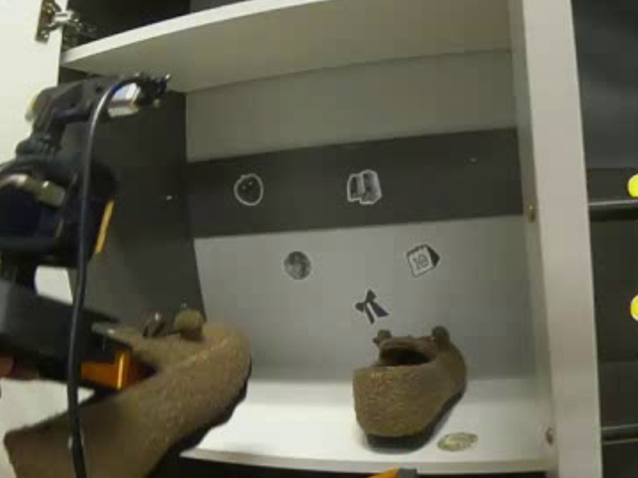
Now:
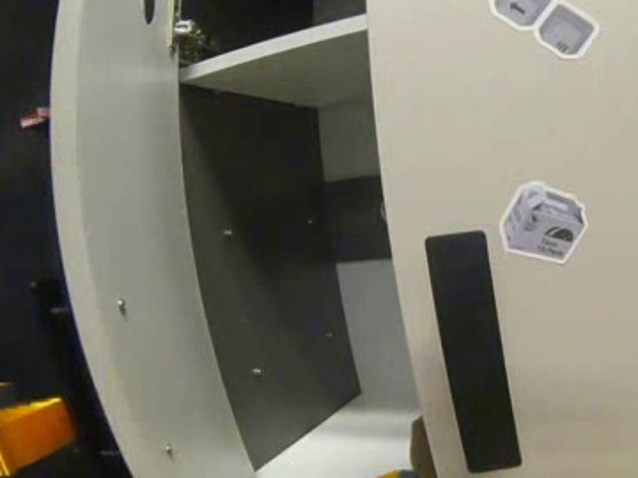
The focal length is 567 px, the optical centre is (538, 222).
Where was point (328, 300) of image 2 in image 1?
[186, 273]
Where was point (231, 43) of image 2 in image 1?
[106, 30]
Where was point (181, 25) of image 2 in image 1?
[61, 15]
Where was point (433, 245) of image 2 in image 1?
moved
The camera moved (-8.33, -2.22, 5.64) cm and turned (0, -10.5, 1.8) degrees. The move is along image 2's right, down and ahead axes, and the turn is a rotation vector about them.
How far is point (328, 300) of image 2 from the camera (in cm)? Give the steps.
Match in image 1: (186, 273)
Lens distortion: too large to triangulate
Estimated depth: about 69.0 cm
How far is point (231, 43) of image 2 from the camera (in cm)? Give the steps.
Match in image 1: (106, 30)
Lens distortion: too large to triangulate
Estimated depth: about 49.2 cm
